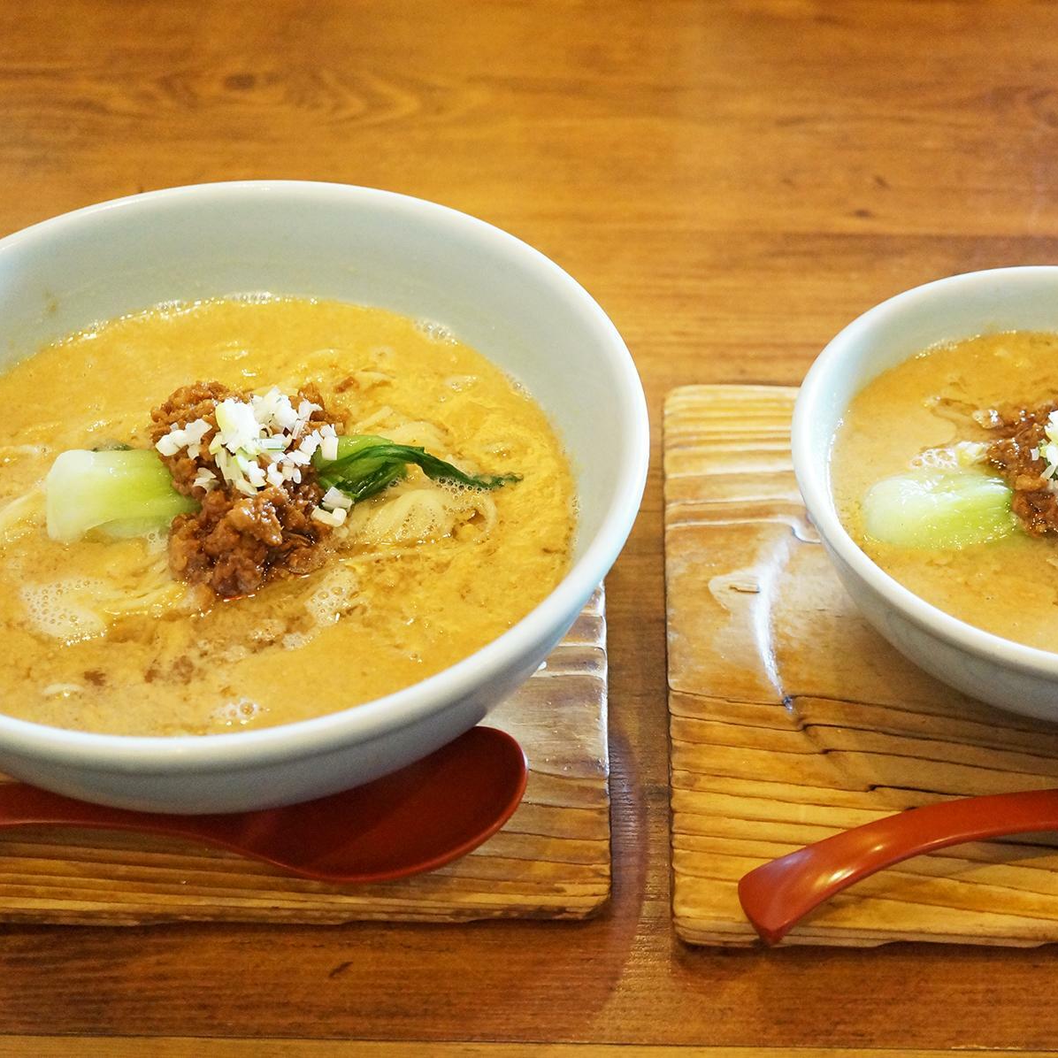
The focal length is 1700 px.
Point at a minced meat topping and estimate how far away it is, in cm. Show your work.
Location: (247, 483)
Endpoints: (237, 392), (256, 590)
Apparent span = √((256 - 237)² + (590 - 392)²) = 199 px
Physical span ≈ 5.2 cm
Distance from the camera = focal length × physical span / apparent span = 1700 × 5.2 / 199 = 44.4 cm
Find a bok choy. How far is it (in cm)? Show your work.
Location: (157, 501)
Endpoints: (49, 501), (515, 475)
Apparent span = √((515 - 49)² + (501 - 475)²) = 467 px
Physical span ≈ 12.5 cm
Distance from the camera = focal length × physical span / apparent span = 1700 × 12.5 / 467 = 45.5 cm
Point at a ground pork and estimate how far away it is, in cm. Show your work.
Location: (234, 517)
Endpoints: (185, 386), (268, 580)
Apparent span = √((268 - 185)² + (580 - 386)²) = 211 px
Physical span ≈ 5.5 cm
Distance from the camera = focal length × physical span / apparent span = 1700 × 5.5 / 211 = 44.3 cm
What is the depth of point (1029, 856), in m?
0.444
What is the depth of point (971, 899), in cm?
43.4
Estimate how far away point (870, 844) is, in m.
0.434
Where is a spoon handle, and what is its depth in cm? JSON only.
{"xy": [895, 845], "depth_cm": 43.2}
